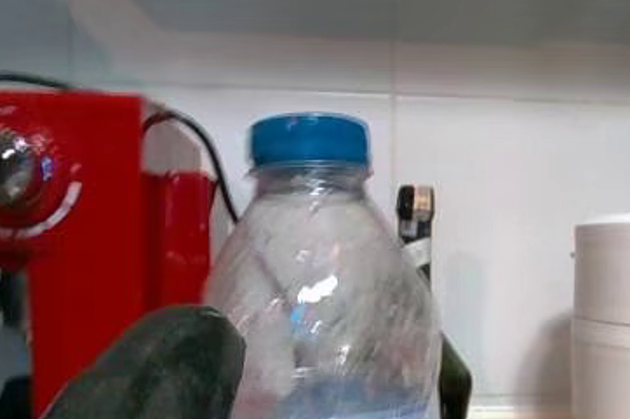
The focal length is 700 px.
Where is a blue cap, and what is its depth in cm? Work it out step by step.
Pixel: (300, 136)
Opposite edges: (251, 139), (366, 139)
Size in the image = 366 - 251 = 115 px
Real size ≈ 2.8 cm
Depth = focal length * real size / size in the image = 700 * 2.8 / 115 = 17.0 cm
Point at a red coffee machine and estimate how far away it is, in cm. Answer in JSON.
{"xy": [56, 188], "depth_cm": 40.6}
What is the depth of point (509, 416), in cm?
65.4
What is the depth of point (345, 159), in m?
0.171
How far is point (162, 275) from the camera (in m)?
0.442
